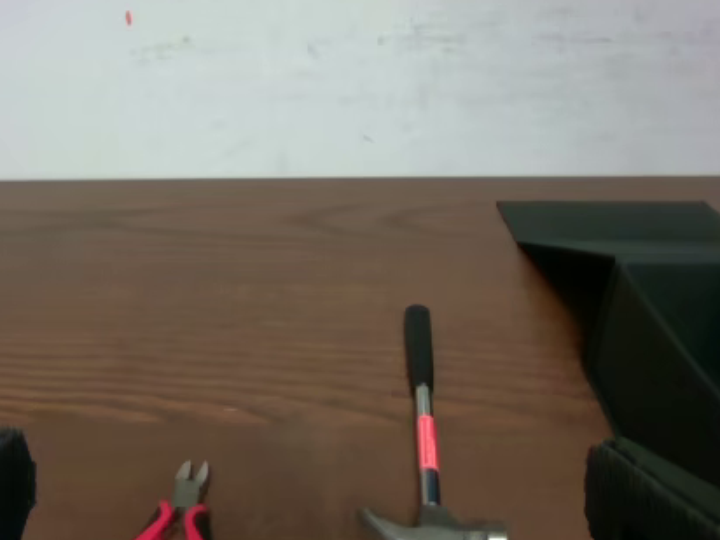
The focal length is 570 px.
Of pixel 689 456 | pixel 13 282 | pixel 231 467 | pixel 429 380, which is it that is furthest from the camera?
pixel 13 282

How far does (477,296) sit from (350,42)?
269 mm

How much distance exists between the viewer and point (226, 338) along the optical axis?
382 mm

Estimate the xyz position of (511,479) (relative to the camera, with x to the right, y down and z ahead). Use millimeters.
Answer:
(75, 105, 292)

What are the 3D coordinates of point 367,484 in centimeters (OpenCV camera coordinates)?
(0.3, 10.8, 28.6)

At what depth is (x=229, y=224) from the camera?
1.714 ft

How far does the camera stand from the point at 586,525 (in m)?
0.272

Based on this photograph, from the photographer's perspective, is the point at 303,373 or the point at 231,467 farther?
the point at 303,373

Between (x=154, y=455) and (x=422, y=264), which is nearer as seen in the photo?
(x=154, y=455)

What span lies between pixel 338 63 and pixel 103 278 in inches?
11.49

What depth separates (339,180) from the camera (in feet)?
1.991

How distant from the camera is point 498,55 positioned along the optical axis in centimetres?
53.6

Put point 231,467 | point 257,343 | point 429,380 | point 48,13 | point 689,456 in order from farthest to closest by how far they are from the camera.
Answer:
point 48,13 → point 257,343 → point 429,380 → point 231,467 → point 689,456

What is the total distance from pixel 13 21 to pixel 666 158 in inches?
25.85

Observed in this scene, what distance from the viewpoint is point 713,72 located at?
0.548 m

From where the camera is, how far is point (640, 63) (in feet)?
1.781

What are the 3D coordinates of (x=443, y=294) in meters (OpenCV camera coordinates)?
(0.060, 0.018, 0.429)

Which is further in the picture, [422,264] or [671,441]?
[422,264]

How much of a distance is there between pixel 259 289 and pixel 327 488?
0.187 metres

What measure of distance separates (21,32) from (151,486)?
470 mm

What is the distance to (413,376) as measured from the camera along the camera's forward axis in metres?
0.345

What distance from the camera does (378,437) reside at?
31.2 centimetres

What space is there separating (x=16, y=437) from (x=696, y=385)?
246mm
